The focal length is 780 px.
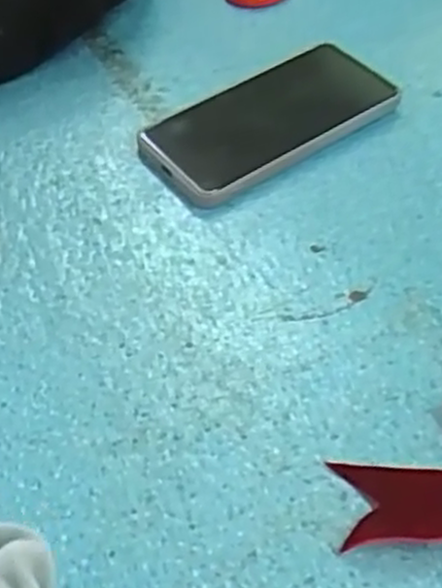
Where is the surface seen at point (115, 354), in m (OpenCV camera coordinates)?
(-0.053, 0.030, 0.393)

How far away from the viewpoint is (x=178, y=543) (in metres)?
0.334

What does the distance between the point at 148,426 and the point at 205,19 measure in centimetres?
33.9

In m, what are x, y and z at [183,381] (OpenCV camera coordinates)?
(-0.019, 0.043, 0.383)

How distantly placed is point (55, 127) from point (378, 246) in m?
0.221

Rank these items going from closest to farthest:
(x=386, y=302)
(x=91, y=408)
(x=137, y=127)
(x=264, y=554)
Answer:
(x=264, y=554), (x=91, y=408), (x=386, y=302), (x=137, y=127)

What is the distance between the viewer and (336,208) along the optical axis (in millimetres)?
457

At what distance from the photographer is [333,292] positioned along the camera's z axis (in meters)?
0.418

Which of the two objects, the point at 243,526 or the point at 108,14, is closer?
the point at 243,526

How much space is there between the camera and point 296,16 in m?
0.576

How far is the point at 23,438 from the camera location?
1.196 ft

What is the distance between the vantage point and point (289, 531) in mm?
338

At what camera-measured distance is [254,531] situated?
0.338 metres

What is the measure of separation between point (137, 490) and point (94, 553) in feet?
0.105

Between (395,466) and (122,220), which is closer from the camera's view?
(395,466)

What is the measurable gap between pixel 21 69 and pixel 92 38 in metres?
0.060

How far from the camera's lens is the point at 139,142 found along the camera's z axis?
19.15 inches

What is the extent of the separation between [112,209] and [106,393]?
0.410ft

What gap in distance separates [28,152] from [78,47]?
112 mm

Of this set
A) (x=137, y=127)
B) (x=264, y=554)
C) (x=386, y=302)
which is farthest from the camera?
(x=137, y=127)

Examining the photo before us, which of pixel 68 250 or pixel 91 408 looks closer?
pixel 91 408

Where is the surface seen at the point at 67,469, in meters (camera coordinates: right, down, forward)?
(-0.069, 0.079, 0.355)

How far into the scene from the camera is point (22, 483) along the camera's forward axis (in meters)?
0.350
